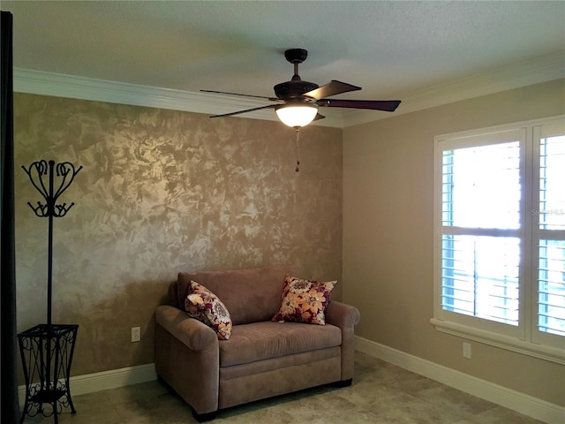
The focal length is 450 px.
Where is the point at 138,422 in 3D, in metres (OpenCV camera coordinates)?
(-1.04, 1.51, 3.26)

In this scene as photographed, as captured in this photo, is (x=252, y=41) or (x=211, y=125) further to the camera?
(x=211, y=125)

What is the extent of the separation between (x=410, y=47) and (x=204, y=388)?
273 centimetres

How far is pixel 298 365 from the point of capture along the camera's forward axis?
3.67 meters

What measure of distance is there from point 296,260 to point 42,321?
2.46 m

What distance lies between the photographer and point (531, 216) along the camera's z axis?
3367 mm

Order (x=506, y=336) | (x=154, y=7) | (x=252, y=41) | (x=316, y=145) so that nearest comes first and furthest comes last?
1. (x=154, y=7)
2. (x=252, y=41)
3. (x=506, y=336)
4. (x=316, y=145)

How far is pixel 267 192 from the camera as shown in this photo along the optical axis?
4.74 meters

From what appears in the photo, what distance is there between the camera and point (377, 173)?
4.77 metres

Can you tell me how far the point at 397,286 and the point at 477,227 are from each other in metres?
1.11

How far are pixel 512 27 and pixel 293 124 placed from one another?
55.4 inches

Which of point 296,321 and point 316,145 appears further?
point 316,145

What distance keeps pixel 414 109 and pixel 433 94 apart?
266 millimetres

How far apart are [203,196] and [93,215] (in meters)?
1.00

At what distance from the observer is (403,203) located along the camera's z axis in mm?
4461

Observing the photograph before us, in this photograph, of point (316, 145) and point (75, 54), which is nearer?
point (75, 54)

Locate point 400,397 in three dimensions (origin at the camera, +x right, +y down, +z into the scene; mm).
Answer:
(967, 1517, 3725)

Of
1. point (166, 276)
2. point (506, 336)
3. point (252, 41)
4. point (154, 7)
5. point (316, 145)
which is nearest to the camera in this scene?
point (154, 7)

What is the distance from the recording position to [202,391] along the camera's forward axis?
3229 mm

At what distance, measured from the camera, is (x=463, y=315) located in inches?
151

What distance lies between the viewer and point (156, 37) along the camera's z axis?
2.84 m

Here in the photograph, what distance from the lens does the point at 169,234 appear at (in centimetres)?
420

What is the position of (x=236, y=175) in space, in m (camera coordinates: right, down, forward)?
(-0.46, -0.37, 4.54)
